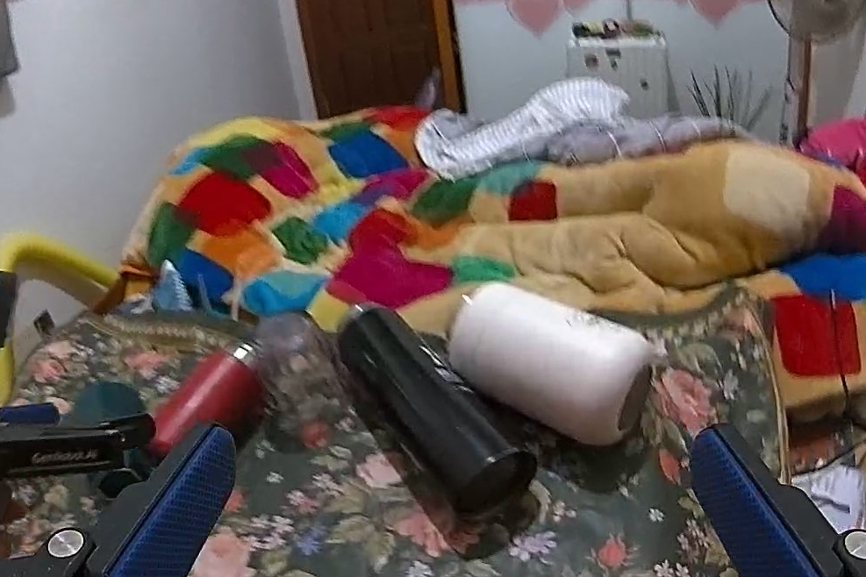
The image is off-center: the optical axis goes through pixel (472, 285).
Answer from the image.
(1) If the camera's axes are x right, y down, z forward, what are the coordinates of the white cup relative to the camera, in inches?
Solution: (2.5, 2.2, 13.6)
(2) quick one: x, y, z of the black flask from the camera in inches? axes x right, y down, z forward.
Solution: (-0.4, 3.2, 13.8)
